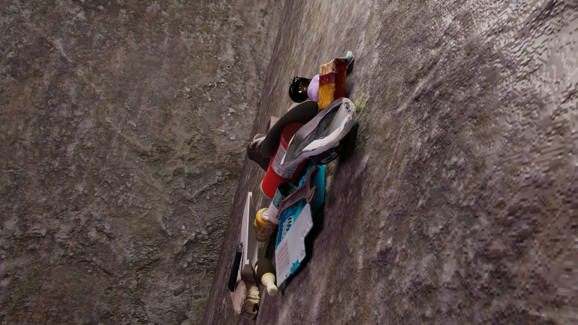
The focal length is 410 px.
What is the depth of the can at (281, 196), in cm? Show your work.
Edge pixels: (289, 182), (270, 221)
True size across the view: about 10.2 cm
Size in the image = sqrt((289 - 270)^2 + (221 - 182)^2) = 43 px
Depth = focal length * true size / size in the image = 410 * 10.2 / 43 = 97.3 cm
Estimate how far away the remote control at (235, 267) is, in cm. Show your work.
Edge pixels: (240, 241), (230, 291)
True size across the view: about 14.2 cm
Size in the image = sqrt((240 - 230)^2 + (291 - 241)^2) = 51 px
Depth = focal length * true size / size in the image = 410 * 14.2 / 51 = 114.2 cm
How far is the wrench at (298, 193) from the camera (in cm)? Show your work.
Edge pixels: (319, 169), (277, 214)
True size across the view: about 12.2 cm
Size in the image = sqrt((319 - 277)^2 + (214 - 169)^2) = 62 px
Depth = focal length * true size / size in the image = 410 * 12.2 / 62 = 80.7 cm
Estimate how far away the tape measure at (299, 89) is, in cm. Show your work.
Edge pixels: (299, 77), (299, 103)
True size across the view: about 7.1 cm
Size in the image = 103 - 77 = 26 px
Depth = focal length * true size / size in the image = 410 * 7.1 / 26 = 112.0 cm
